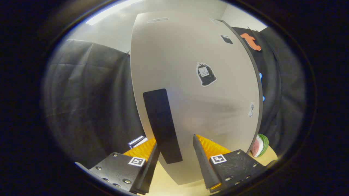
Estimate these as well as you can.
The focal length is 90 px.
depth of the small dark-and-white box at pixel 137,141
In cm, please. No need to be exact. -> 50 centimetres
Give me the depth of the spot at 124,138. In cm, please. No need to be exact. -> 65 centimetres
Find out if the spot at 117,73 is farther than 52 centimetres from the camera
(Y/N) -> Y
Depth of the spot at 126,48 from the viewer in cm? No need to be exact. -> 90 centimetres
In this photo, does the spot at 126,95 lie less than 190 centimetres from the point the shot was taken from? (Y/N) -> Y
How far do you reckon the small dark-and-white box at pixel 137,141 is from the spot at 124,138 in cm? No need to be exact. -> 27 centimetres
